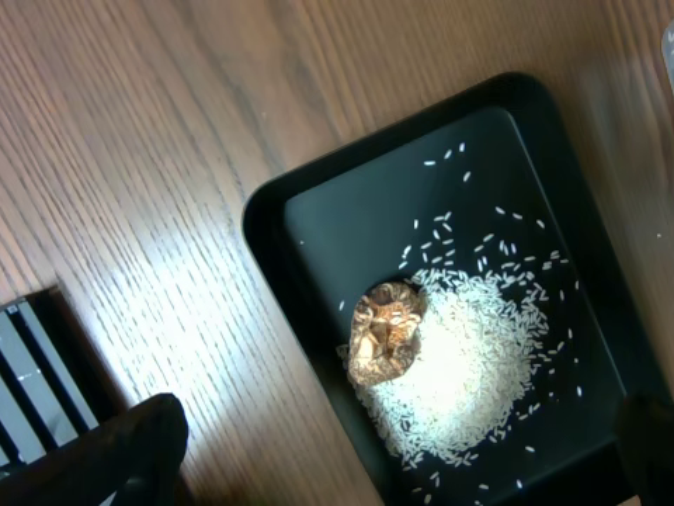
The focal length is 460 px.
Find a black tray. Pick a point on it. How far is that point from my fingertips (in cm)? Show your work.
Where the fingertips would meet: pixel (397, 415), depth ≈ 9.5 cm
Black tray: pixel (332, 215), depth ≈ 28.5 cm
Forward = object depth − fingertip depth = 28.5 − 9.5 = 19.0 cm
Right of the fingertips ≈ -4.2 cm
Down from the fingertips ≈ -5.8 cm
Straight-line distance = √(forward² + right² + down²) = √(19.0² + (-4.2)² + (-5.8)²) = 20.3 cm
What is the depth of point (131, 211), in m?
0.274
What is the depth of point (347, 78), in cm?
27.9
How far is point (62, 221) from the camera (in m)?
0.271
